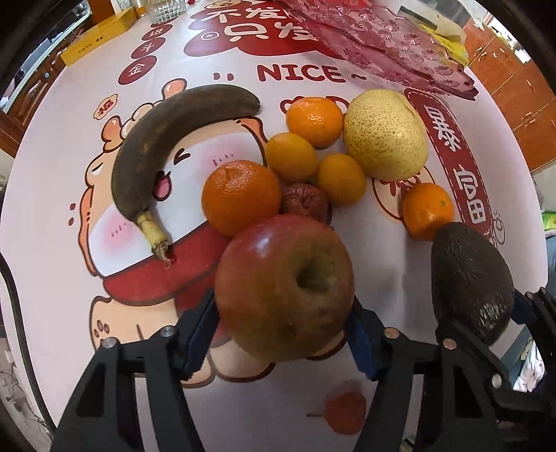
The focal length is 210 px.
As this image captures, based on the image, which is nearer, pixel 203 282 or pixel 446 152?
pixel 203 282

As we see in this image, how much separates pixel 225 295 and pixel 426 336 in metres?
0.169

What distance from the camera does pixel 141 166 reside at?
0.117 m

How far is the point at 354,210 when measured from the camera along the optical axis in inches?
5.78

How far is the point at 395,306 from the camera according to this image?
0.136 metres

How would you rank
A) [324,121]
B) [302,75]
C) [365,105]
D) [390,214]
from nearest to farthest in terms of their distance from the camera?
[365,105], [324,121], [390,214], [302,75]

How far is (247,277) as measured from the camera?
7.4 centimetres

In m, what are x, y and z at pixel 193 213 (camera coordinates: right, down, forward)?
(-0.057, -0.015, 0.136)

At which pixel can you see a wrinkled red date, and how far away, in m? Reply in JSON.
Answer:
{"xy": [305, 200], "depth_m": 0.119}

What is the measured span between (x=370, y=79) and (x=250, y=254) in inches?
9.81

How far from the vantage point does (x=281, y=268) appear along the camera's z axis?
73 mm

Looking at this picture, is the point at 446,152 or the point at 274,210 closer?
the point at 274,210

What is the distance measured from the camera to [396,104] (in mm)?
97

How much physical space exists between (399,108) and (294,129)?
0.232 feet

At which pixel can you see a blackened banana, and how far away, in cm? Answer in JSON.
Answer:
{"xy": [163, 149], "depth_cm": 13.0}

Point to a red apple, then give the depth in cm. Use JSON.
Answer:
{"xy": [283, 287], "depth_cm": 7.1}

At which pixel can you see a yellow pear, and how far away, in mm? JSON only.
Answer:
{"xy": [385, 134], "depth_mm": 101}

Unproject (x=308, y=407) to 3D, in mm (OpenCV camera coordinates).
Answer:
(23, 125, 117)

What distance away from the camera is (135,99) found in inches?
6.00

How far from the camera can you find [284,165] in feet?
0.412

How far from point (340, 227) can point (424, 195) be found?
0.218 feet
